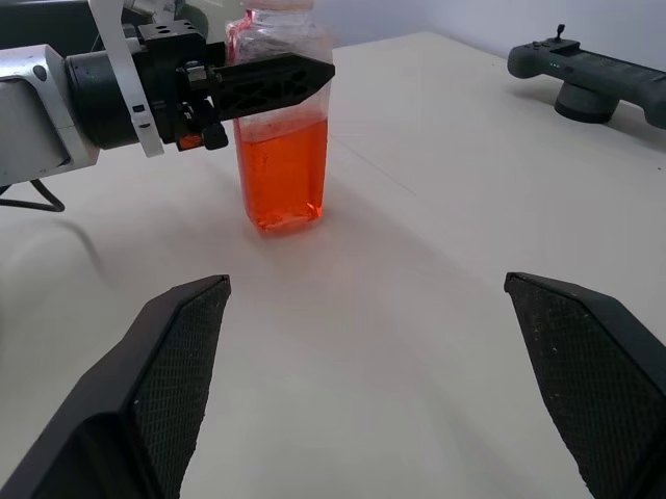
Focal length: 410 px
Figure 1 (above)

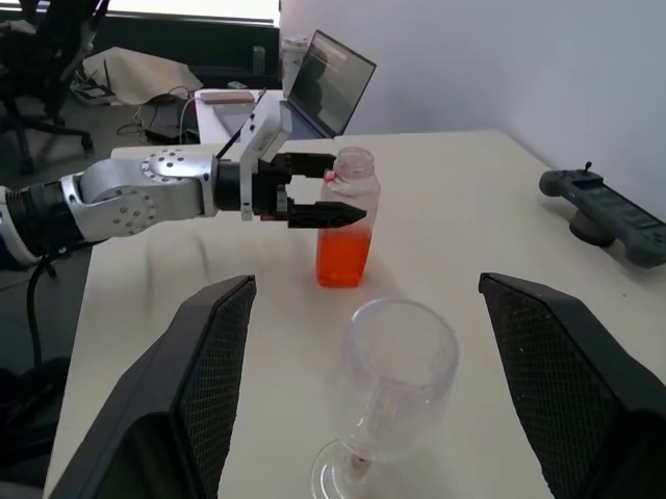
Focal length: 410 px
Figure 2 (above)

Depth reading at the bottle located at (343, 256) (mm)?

432

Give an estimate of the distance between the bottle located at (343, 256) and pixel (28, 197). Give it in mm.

289

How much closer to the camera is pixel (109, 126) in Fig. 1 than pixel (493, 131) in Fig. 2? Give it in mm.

648

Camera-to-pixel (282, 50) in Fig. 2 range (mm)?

1170

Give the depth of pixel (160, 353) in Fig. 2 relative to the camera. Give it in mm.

66

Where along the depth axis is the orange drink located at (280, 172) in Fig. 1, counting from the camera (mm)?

276

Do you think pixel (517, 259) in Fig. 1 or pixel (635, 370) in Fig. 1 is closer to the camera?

pixel (635, 370) in Fig. 1

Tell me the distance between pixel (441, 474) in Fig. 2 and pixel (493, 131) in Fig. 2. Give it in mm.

741

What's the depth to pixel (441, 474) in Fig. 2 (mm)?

310

